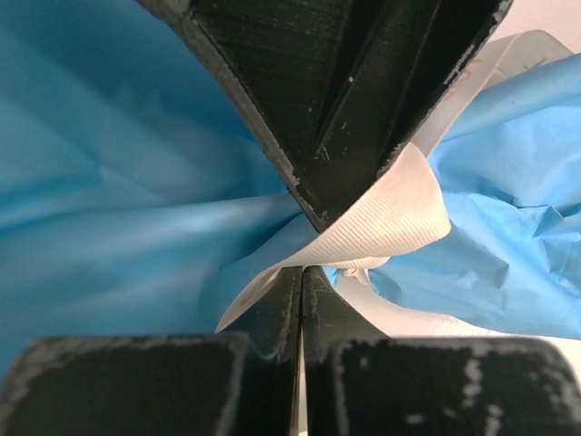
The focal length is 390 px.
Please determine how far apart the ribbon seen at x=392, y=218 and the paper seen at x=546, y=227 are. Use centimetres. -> 8.9 cm
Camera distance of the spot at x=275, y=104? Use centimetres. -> 8.4 cm
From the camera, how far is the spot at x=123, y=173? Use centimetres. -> 18.8 cm
